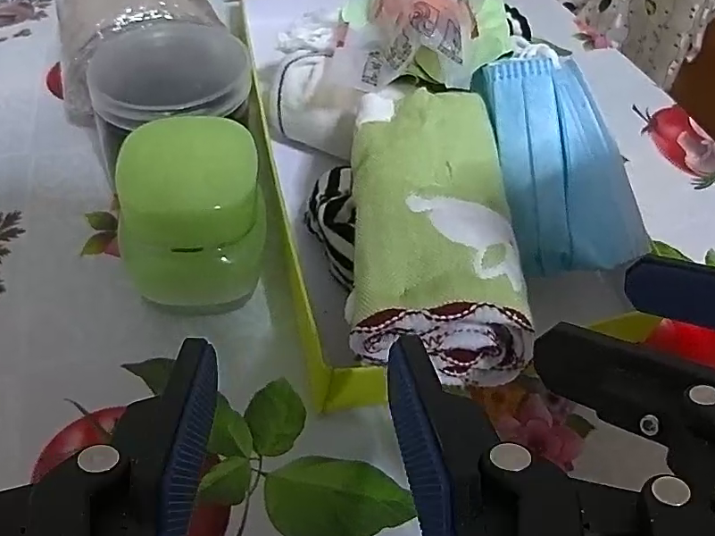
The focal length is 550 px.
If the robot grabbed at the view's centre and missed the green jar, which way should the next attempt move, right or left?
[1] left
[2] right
1
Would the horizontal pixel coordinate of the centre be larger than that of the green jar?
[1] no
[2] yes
2
